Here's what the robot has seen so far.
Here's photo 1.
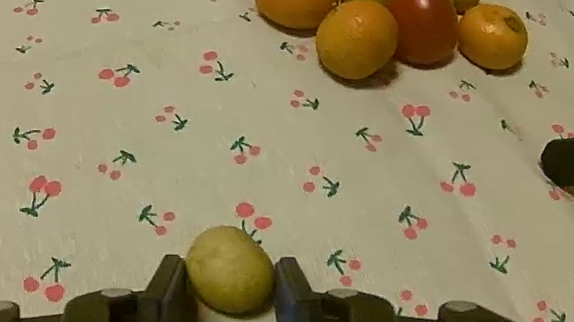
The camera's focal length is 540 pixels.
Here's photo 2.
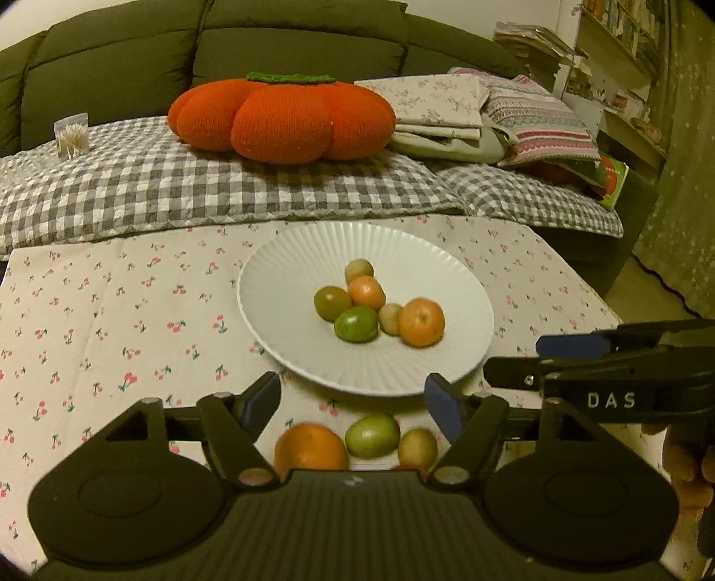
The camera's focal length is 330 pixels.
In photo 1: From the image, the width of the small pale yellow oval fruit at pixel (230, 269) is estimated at 0.023 m.
